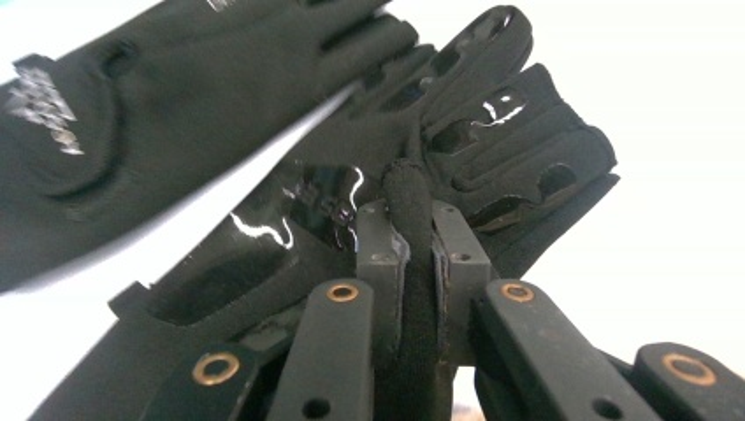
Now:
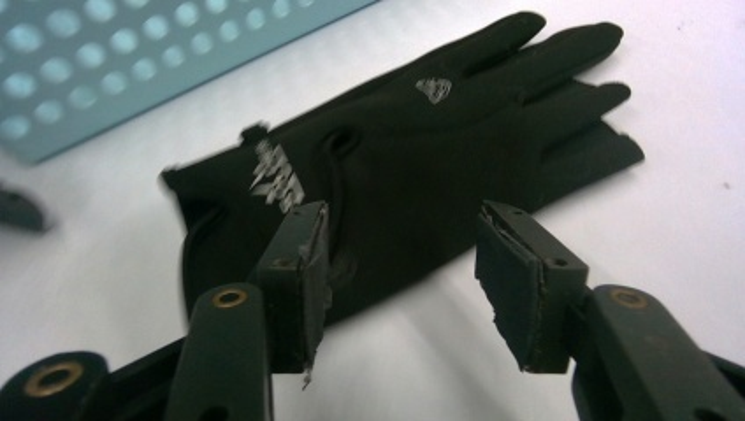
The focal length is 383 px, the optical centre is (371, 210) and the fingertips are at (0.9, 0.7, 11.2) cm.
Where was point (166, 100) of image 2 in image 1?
out of view
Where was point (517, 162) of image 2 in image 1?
[296, 62]
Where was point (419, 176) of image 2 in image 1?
[196, 83]
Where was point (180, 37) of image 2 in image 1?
out of view
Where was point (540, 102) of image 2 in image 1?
[327, 3]
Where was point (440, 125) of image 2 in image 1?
[218, 30]
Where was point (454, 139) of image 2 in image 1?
[231, 44]
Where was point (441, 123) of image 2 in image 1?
[220, 29]
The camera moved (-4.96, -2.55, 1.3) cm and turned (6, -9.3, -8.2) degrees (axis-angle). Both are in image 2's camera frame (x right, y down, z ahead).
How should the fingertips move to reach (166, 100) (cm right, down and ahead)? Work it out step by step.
Same point in image 1: out of view, so can't triangulate
Depth ≈ 20.0 cm
Right of the camera = (x − centre x) × depth ÷ focal length = (166 − 371) × 20.0 ÷ 383 = -10.7 cm
Down from the camera = (y − centre y) × depth ÷ focal length = (100 − 210) × 20.0 ÷ 383 = -5.7 cm
From the fingertips = (right, down, depth) − fingertips = (-10.7, -5.7, 20.0) − (0.9, 0.7, 11.2) = (-11.6, -6.4, 8.8) cm
Between the fingers? no
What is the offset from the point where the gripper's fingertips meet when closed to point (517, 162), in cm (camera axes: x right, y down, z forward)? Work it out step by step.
Same point in image 1: (296, 62)
Lens distortion: small
Without the rotation = (296, 62) rotated by (-6, 9.3, 8.2) degrees = (378, 104)
Parallax in x = 378 − 517 = -139 px
Pixels from centre = 378 − 371 = 7 px
Depth = (focal length × move right − pixels from centre × move ahead) ÷ parallax = (383 × (-4.96) − 7 × 1.3) ÷ (-139) = (-1899.68 − 9.1) ÷ (-139) = -1908.78 ÷ (-139) = 13.7 cm
Right of the camera = (x − centre x) × depth ÷ focal length = (517 − 371) × 13.7 ÷ 383 = 5.2 cm
Down from the camera = (y − centre y) × depth ÷ focal length = (162 − 210) × 13.7 ÷ 383 = -1.7 cm
From the fingertips = (right, down, depth) − fingertips = (5.2, -1.7, 13.7) − (0.9, 0.7, 11.2) = (4.3, -2.4, 2.5) cm
Between the fingers? no
